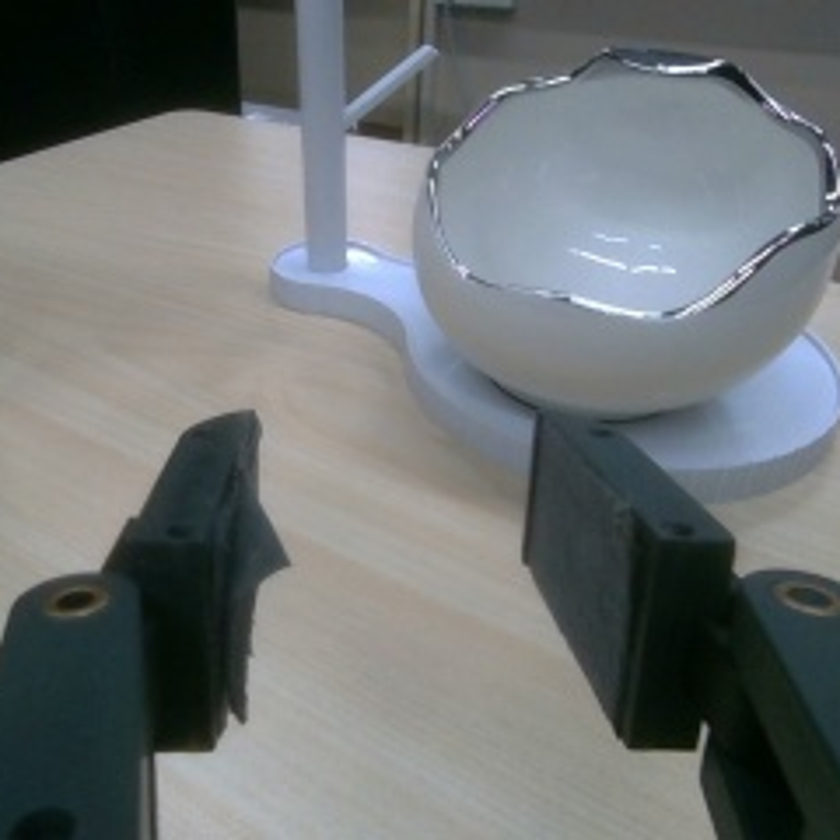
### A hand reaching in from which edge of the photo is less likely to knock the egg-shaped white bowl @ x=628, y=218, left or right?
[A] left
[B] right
[A] left

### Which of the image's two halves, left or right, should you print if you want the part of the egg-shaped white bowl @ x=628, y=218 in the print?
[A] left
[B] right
[B] right

